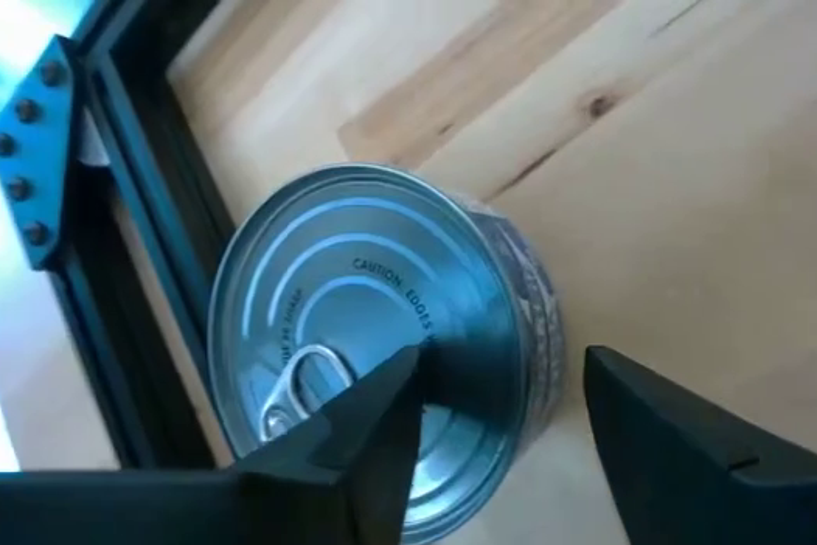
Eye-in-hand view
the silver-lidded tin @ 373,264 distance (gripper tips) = 4 centimeters
